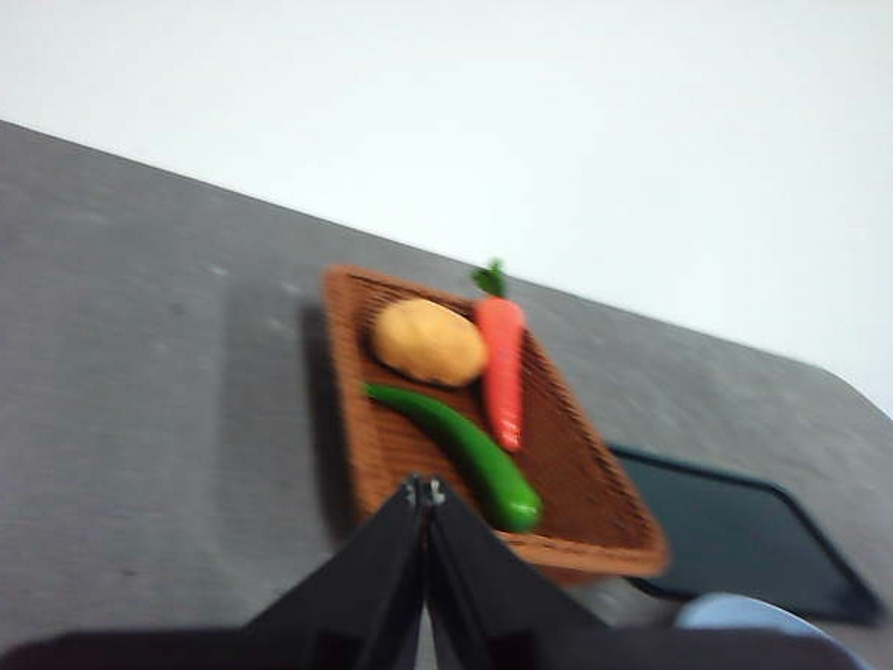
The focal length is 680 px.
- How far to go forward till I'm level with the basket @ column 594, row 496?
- That'd be 27.7 cm.
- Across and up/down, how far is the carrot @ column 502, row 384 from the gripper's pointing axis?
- Shift 6.1 cm right and 13.0 cm down.
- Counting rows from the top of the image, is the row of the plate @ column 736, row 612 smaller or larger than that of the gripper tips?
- The row number is larger for the plate @ column 736, row 612.
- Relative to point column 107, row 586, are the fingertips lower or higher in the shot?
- The fingertips are higher in the shot.
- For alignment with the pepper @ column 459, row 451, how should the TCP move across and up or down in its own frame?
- Go 2.3 cm right and 14.7 cm down.
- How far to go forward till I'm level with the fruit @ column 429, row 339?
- That'd be 37.0 cm.
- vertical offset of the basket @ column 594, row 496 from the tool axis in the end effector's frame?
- Shift 17.1 cm down.
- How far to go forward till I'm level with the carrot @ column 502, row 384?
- That'd be 37.3 cm.
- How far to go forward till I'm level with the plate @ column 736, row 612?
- That'd be 25.1 cm.
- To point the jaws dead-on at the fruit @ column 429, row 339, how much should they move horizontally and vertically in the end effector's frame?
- Move 0.3 cm right and 9.2 cm down.
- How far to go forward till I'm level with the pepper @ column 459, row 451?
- That'd be 29.4 cm.
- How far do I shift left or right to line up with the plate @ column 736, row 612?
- Best guess: 20.6 cm right.
